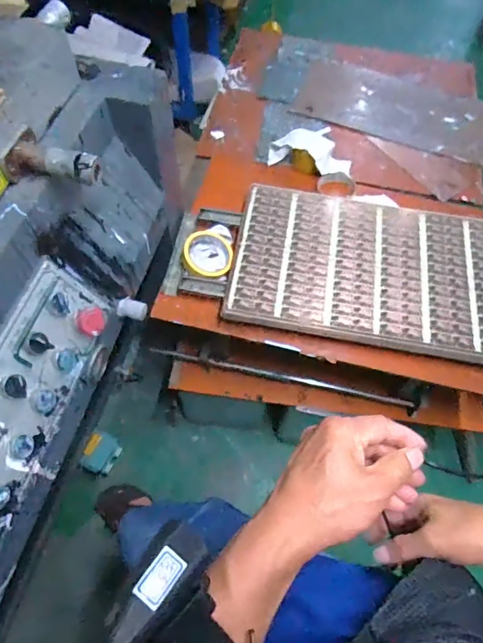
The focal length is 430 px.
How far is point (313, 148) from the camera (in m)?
0.934
